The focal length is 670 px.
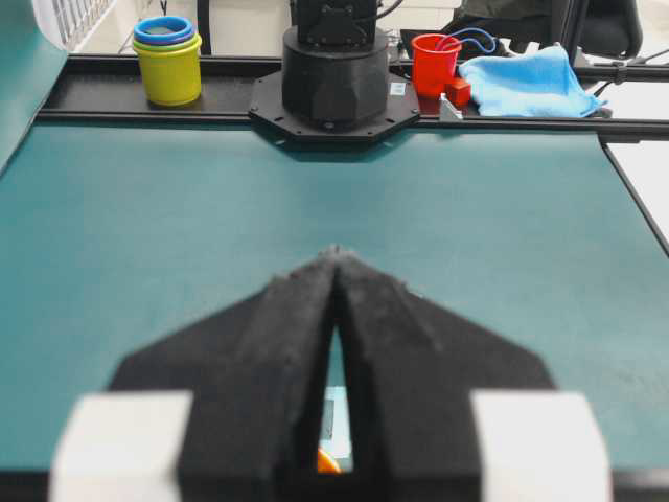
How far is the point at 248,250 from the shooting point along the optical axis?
65.3 cm

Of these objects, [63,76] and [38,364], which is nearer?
[38,364]

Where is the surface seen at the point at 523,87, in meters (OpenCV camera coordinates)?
(0.307, -0.243, 1.016)

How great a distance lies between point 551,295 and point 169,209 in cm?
39.8

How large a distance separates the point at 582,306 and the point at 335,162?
0.359 m

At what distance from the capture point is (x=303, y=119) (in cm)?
86.0

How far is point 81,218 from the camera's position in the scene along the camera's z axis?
69.9 cm

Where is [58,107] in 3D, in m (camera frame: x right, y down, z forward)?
(-0.379, -0.200, 0.951)

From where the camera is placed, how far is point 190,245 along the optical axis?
0.659 meters

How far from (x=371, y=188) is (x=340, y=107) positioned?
12.8 cm

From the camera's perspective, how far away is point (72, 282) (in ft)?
1.964

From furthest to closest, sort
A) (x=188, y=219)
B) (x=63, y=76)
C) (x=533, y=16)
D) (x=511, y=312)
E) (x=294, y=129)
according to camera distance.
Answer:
1. (x=533, y=16)
2. (x=63, y=76)
3. (x=294, y=129)
4. (x=188, y=219)
5. (x=511, y=312)

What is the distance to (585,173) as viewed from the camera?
0.826 m

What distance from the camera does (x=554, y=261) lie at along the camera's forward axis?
2.135 ft

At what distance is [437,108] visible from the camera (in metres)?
0.953

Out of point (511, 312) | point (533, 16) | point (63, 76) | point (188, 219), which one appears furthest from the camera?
point (533, 16)

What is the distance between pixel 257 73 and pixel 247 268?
52.4cm

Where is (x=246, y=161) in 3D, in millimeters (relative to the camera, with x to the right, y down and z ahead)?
(-94, -105, 824)

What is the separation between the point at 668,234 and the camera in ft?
2.313

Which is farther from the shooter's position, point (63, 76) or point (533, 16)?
point (533, 16)

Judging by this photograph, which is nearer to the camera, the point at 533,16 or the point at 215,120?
the point at 215,120

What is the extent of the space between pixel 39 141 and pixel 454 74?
60.5 cm
